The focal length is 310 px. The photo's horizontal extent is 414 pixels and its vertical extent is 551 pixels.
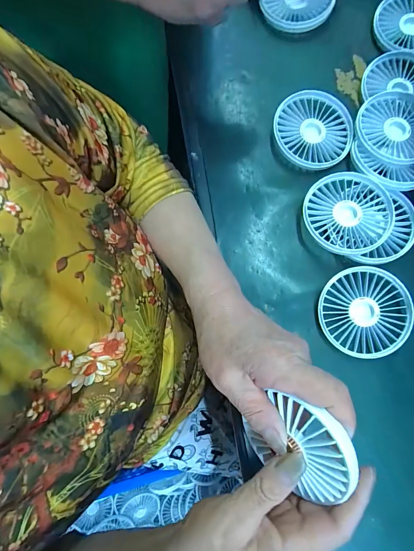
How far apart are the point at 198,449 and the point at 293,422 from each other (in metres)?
0.304

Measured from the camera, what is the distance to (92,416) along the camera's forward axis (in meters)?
0.226

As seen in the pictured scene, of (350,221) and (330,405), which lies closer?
(330,405)

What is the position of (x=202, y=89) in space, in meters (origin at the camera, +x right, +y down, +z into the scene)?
(-0.003, -0.220, 0.393)

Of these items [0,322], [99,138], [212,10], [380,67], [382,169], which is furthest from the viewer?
[380,67]

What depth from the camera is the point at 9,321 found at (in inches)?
6.43

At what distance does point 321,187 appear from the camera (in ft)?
1.079

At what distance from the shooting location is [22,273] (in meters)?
0.166

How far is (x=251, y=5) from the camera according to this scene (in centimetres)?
39.4

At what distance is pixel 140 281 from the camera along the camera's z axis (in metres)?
0.249

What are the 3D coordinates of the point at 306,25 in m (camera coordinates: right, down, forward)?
(0.121, -0.298, 0.389)

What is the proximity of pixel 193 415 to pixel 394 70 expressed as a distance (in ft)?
1.713

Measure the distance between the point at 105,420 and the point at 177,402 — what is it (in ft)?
0.397

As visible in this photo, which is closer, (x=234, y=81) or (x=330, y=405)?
(x=330, y=405)

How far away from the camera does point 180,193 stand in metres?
0.289

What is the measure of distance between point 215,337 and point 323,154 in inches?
10.39

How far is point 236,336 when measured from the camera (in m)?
0.202

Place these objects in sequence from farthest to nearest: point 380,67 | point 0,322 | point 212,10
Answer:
1. point 380,67
2. point 212,10
3. point 0,322

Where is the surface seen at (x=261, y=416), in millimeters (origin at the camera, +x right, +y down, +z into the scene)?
(36, 92, 194)

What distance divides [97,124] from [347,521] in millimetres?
323

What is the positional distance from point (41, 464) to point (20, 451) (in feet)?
0.058

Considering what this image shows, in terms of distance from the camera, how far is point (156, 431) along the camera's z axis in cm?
34.0

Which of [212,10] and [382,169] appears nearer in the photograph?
[212,10]
